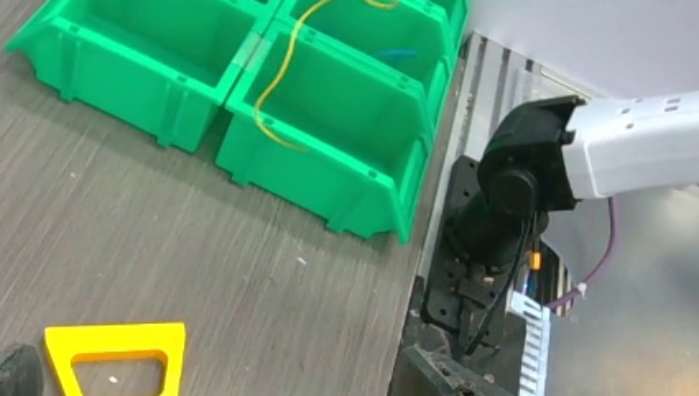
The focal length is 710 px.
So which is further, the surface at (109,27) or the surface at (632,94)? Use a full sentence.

Of the pair the surface at (109,27) and the surface at (632,94), the one farther out is the surface at (632,94).

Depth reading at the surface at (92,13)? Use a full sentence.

The camera's distance to the surface at (92,13) comes out to 0.636 meters.

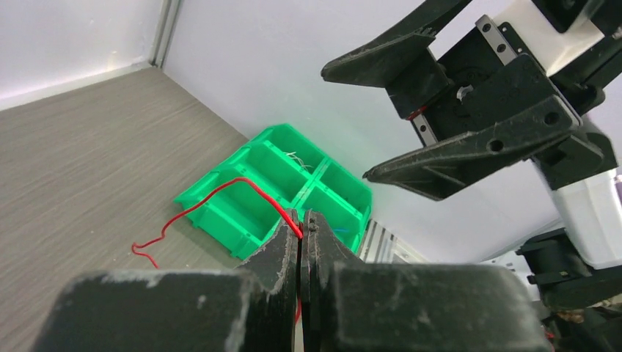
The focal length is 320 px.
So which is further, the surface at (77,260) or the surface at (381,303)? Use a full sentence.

Of the pair the surface at (77,260) and the surface at (381,303), the one farther out is the surface at (77,260).

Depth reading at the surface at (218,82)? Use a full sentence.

The camera's distance to the surface at (218,82) comes out to 0.836 meters.

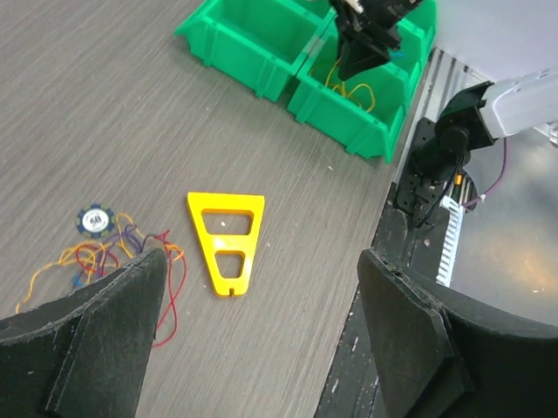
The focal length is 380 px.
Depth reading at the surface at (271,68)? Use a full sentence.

The camera's distance to the surface at (271,68) comes out to 0.511 meters.

